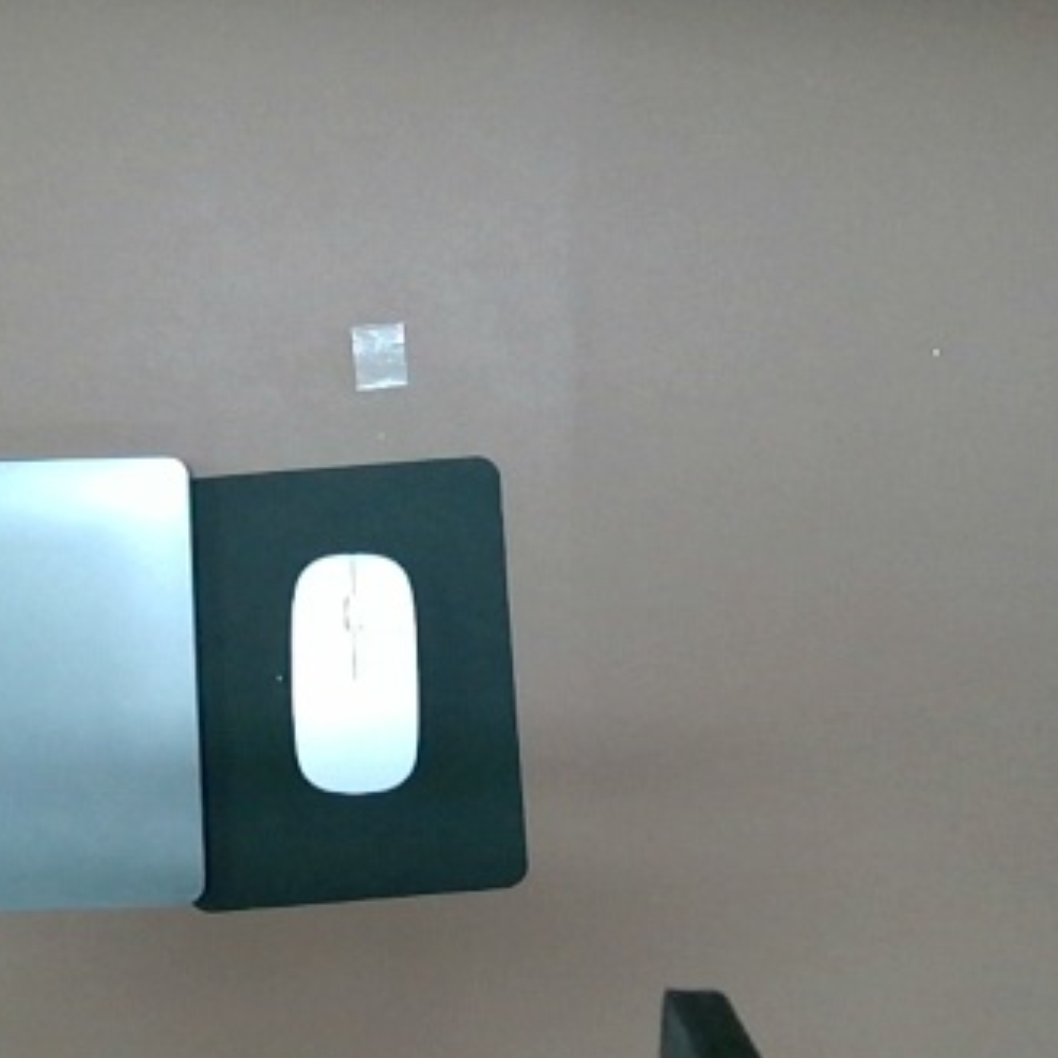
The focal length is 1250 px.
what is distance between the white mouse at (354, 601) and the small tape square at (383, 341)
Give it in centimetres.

12.3cm.

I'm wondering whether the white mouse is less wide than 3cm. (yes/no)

No.

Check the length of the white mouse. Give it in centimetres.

11.2cm.

